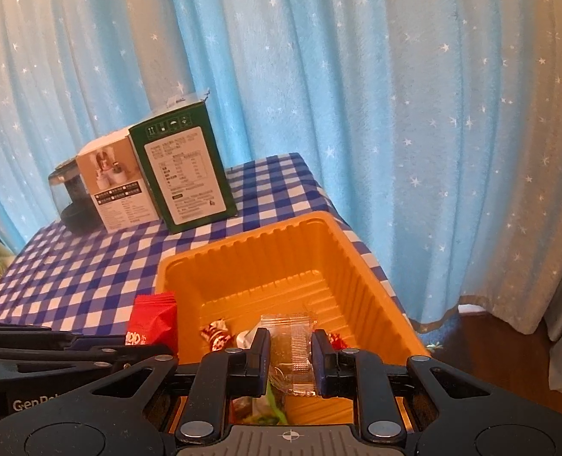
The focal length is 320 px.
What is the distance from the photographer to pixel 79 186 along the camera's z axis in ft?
2.027

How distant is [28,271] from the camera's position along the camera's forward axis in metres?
0.556

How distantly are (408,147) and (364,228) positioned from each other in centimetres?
27.1

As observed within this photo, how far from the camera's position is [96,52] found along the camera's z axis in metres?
0.667

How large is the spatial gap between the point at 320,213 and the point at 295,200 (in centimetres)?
17.0

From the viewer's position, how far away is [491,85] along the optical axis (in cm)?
60.3

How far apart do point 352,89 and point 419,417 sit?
737 millimetres

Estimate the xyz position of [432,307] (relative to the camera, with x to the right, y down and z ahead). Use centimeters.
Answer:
(51.3, 25.9, 97.6)

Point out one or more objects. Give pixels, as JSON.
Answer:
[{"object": "clear-wrapped snack", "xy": [293, 341]}]

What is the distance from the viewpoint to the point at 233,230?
1.634 feet

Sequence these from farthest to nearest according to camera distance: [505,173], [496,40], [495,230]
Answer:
1. [495,230]
2. [505,173]
3. [496,40]

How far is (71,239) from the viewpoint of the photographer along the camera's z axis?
2.067ft

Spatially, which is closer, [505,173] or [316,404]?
[316,404]

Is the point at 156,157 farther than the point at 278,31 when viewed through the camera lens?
No

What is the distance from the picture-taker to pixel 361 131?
738 mm

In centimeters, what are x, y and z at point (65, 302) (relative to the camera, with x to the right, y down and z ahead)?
(-35.6, 11.2, 43.2)

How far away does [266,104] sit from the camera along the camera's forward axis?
70.0cm

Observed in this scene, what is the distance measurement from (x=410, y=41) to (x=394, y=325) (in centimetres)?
63.1
